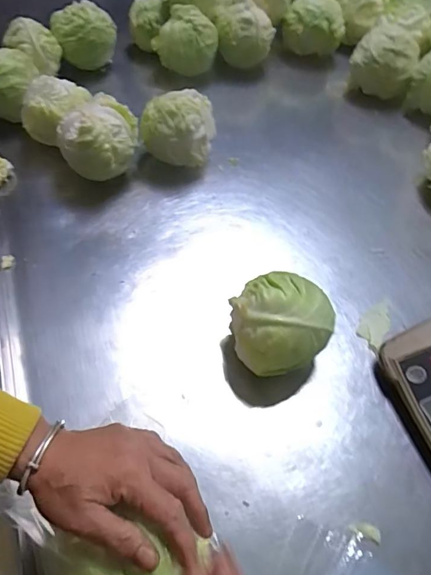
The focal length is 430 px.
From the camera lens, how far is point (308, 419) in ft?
1.594

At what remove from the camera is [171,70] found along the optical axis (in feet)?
2.720

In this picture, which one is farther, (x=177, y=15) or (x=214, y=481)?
(x=177, y=15)

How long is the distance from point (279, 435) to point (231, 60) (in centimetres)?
68.6

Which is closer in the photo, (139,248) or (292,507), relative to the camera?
(292,507)

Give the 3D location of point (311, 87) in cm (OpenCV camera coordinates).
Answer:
(20.8, -43.8, 94.0)

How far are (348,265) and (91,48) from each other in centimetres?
59.9

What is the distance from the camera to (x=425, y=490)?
0.445 metres

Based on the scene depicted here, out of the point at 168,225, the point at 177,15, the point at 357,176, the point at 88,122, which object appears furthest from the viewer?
the point at 177,15

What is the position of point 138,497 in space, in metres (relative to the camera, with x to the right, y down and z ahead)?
(-0.052, 0.141, 0.290)

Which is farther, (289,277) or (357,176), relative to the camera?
(357,176)

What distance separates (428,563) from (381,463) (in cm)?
8.6

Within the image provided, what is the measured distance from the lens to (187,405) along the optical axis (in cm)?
47.5

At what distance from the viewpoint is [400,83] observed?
30.98 inches

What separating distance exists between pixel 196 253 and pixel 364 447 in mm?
308

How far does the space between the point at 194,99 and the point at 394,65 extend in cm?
38.5

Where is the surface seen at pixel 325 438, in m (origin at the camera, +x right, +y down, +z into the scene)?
(0.116, 0.160, 0.473)

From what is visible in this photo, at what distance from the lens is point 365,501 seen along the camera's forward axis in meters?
0.435

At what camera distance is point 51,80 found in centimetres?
61.6

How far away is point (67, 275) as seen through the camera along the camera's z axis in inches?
21.47

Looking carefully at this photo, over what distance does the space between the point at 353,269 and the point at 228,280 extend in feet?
0.564

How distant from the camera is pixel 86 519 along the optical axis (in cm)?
27.7

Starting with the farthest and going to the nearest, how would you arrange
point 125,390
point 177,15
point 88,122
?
point 177,15 → point 88,122 → point 125,390
